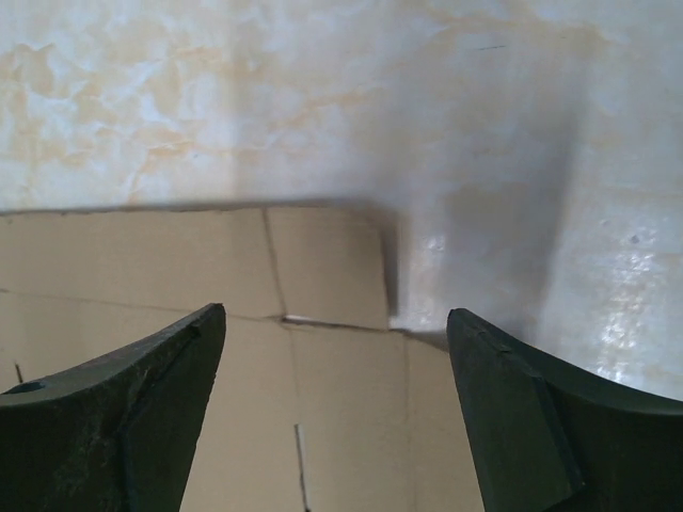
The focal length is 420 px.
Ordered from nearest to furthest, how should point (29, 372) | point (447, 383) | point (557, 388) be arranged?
point (557, 388) < point (447, 383) < point (29, 372)

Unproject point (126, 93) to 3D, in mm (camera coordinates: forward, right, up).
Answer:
(220, -114, 88)

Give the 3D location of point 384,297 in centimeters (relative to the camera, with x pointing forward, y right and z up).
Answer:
(19.1, 2.0, -1.7)

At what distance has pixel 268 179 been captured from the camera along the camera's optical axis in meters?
0.200

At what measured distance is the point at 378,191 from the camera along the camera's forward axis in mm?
180

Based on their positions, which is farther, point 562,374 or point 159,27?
point 159,27

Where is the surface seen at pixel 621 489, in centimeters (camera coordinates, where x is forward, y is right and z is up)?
(6.1, 4.1, -3.4)

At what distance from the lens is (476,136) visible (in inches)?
6.26

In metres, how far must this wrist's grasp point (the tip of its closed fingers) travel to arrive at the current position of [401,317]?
0.052

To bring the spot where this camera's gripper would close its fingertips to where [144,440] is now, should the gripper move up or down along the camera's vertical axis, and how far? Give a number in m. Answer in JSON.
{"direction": "down", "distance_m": 0.019}

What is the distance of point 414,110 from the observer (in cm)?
16.5

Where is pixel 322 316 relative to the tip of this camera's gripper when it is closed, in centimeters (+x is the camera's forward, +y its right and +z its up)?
(5.8, -0.5, -0.8)

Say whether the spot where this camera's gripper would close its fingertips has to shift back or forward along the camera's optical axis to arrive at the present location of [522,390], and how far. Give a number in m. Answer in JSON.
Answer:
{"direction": "back", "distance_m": 0.060}

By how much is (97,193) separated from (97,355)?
116 mm

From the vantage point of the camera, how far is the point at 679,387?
153mm

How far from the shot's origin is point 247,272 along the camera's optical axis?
0.218m

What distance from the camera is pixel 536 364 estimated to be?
91mm

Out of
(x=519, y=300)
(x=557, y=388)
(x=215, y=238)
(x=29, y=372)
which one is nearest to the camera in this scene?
(x=557, y=388)

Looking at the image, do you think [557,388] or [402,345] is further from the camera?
[402,345]

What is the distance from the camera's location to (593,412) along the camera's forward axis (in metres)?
0.064

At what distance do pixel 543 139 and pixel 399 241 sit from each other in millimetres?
68

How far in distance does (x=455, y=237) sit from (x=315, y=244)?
6.5 centimetres

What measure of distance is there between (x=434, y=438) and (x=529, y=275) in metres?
0.092

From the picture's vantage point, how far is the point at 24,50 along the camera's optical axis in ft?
0.793

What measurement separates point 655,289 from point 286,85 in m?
0.166

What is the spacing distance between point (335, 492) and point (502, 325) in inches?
5.42
